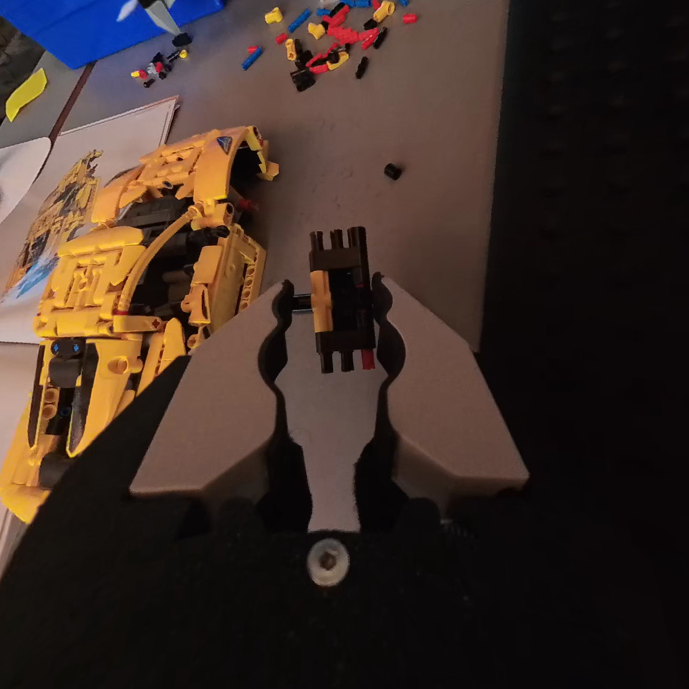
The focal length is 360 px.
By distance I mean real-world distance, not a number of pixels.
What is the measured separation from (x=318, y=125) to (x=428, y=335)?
0.730 ft

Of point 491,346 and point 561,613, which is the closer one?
point 561,613

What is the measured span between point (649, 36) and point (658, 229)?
104 millimetres

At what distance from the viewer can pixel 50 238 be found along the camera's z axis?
31.8cm

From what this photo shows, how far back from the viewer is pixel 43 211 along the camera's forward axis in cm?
34.7

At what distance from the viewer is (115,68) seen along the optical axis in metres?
0.40

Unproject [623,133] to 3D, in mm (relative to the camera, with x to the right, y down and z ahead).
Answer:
(122, -94, 151)

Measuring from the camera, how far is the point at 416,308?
0.367ft

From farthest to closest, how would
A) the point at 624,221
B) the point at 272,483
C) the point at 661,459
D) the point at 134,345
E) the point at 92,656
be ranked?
the point at 134,345, the point at 624,221, the point at 661,459, the point at 272,483, the point at 92,656

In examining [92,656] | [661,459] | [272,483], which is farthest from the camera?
[661,459]

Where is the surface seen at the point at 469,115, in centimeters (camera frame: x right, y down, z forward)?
(7.5, -14.0, 20.5)

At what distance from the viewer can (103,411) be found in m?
0.17

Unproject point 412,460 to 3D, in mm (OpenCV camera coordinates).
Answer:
(13, 22, 71)

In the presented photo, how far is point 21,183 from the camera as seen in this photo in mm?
389

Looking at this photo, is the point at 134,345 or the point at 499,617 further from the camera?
the point at 134,345

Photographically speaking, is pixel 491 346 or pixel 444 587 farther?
pixel 491 346

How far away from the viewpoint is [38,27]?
1.264 feet

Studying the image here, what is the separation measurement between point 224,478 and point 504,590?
1.82 inches

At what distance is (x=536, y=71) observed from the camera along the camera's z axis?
0.18 m

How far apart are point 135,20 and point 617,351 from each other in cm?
55.9

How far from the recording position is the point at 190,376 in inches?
3.39

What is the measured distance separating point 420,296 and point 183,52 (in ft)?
1.27

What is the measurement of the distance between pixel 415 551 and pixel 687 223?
164 millimetres
